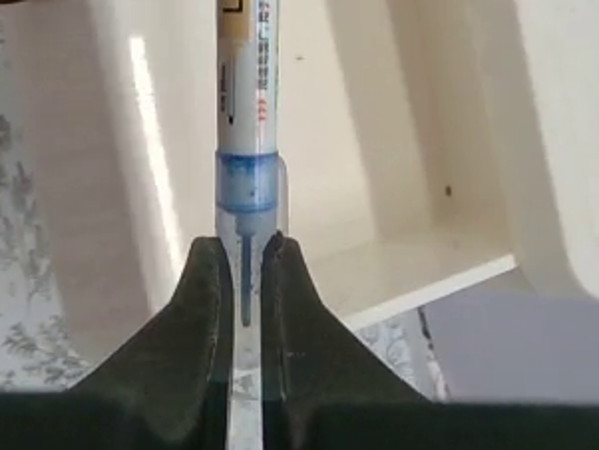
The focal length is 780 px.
Query: Tell me the distance between the camera and the point at x=112, y=229.
Result: 0.206 meters
Query: From where this photo was taken, how far away is the point at x=188, y=365?
Result: 0.087 meters
Query: The point at x=530, y=361 — depth?
Result: 0.556 meters
Query: Using depth, how far is the point at x=188, y=365 from the point at x=530, y=361?
Result: 0.505 meters
